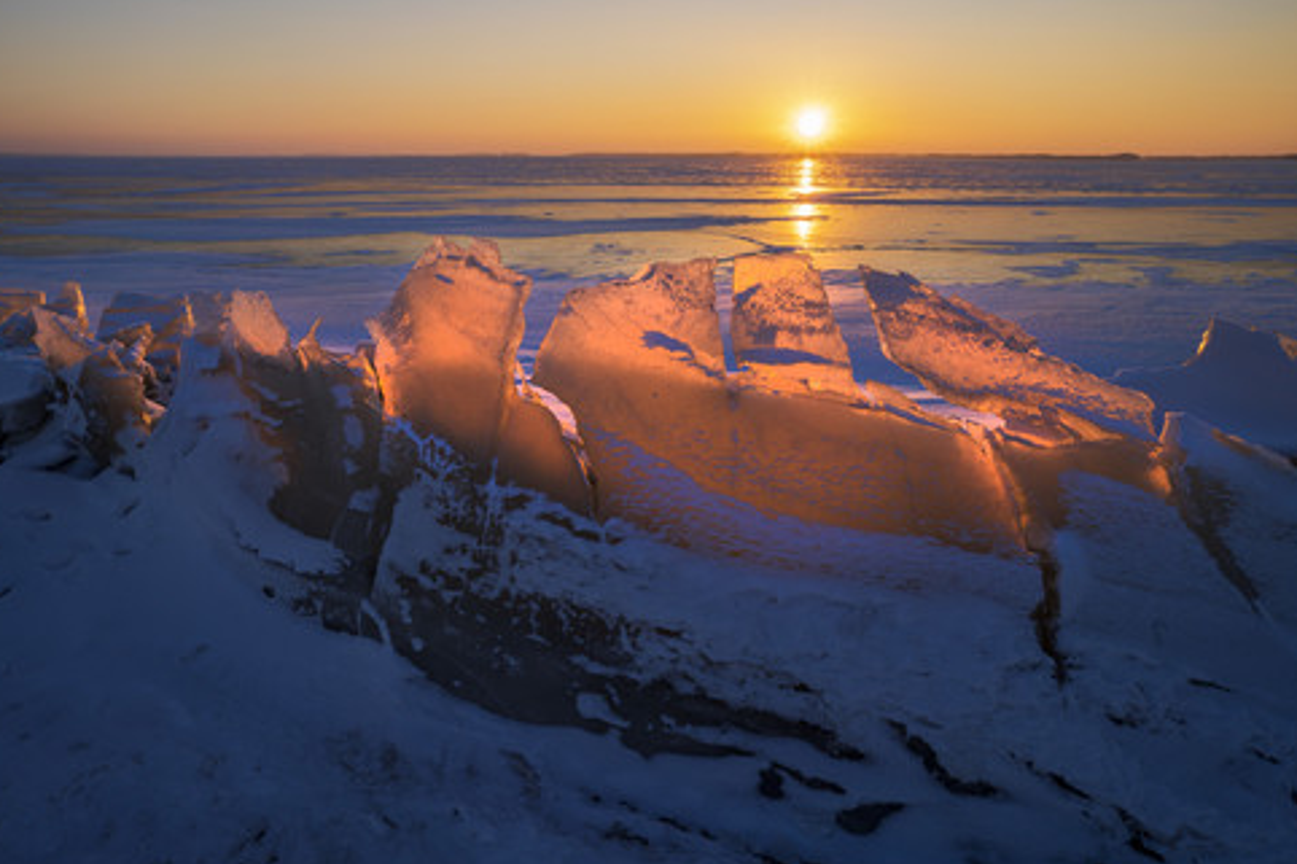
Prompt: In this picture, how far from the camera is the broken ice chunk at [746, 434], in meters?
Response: 2.258 m.

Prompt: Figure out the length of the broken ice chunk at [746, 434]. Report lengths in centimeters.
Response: 120.0 cm.

